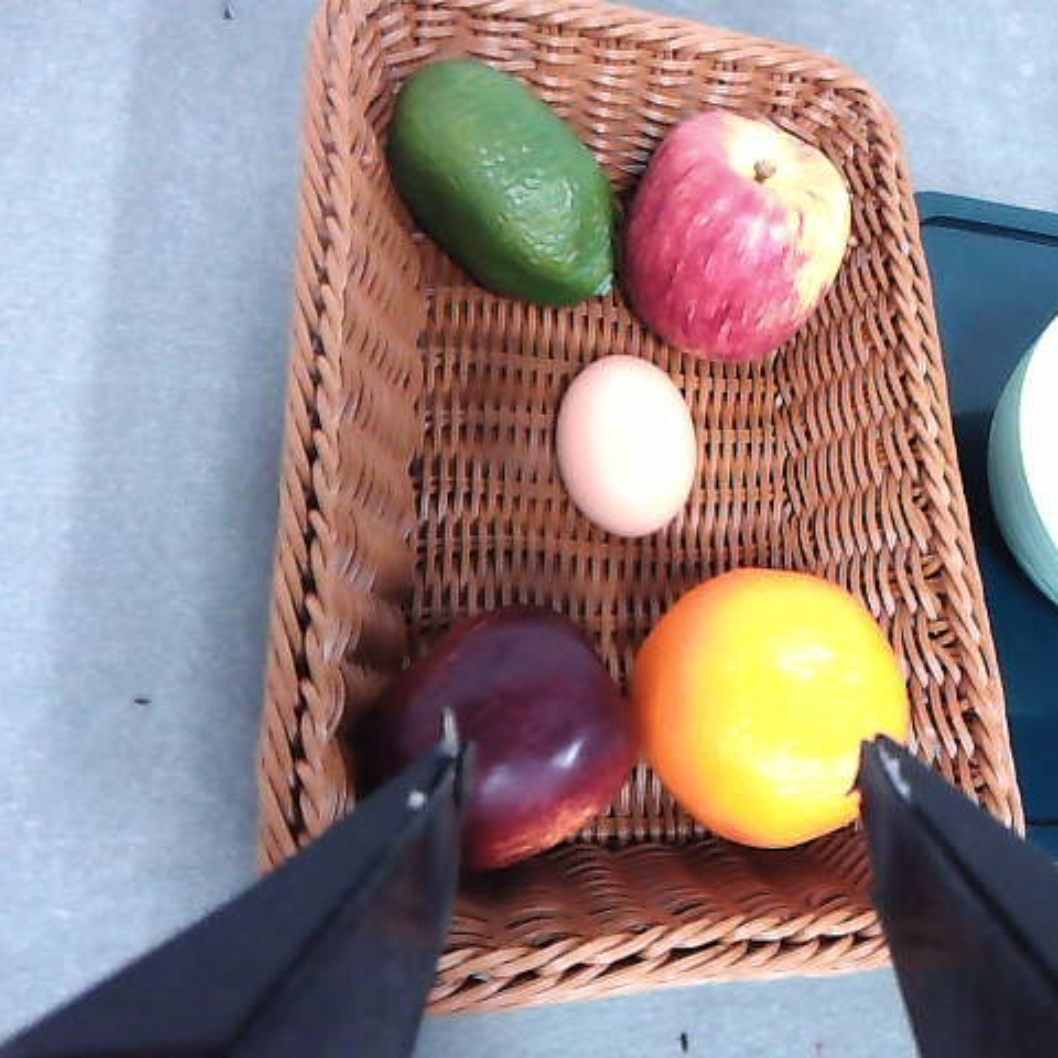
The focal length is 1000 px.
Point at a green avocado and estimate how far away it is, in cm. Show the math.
Position in the image: (497, 177)
Edge pixels: (447, 250), (564, 123)
Span in the image = sqrt((564 - 447)^2 + (250 - 123)^2) = 173 px
True span ≈ 5.4 cm
Distance = focal length * true span / span in the image = 1000 * 5.4 / 173 = 31.2 cm
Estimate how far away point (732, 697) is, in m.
0.260
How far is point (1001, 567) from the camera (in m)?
0.388
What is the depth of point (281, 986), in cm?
7.6
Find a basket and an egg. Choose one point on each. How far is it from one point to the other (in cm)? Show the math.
Basket: pixel (428, 516), depth ≈ 30.9 cm
Egg: pixel (624, 417), depth ≈ 30.0 cm
Difference across the image ≈ 6.8 cm
Depth difference = 30.9 - 30.0 = 0.9 cm
Total distance = sqrt(difference across the image^2 + depth difference^2) = sqrt(6.8^2 + 0.9^2) = 6.9 cm
